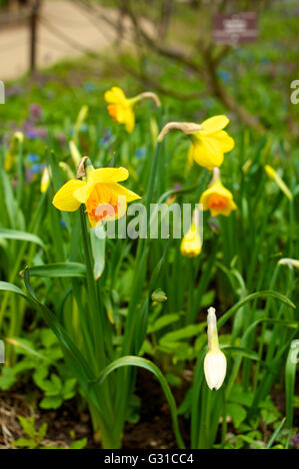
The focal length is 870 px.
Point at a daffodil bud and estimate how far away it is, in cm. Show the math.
Location: (214, 355)
Opposite edges: (211, 307), (216, 389)
Span in pixels = sqrt((216 - 211)^2 + (389 - 307)^2) = 82 px
Real span: about 9.3 cm
Depth = focal length * real span / span in pixels = 870 * 9.3 / 82 = 98.7 cm
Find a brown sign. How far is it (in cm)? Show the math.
Location: (235, 28)
Opposite edges: (213, 31), (256, 25)
Span in pixels = sqrt((256 - 213)^2 + (31 - 25)^2) = 43 px
Real span: about 12.1 cm
Depth = focal length * real span / span in pixels = 870 * 12.1 / 43 = 244.8 cm
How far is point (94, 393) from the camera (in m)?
1.183
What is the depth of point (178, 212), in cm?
134.6
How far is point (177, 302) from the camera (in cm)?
138.8
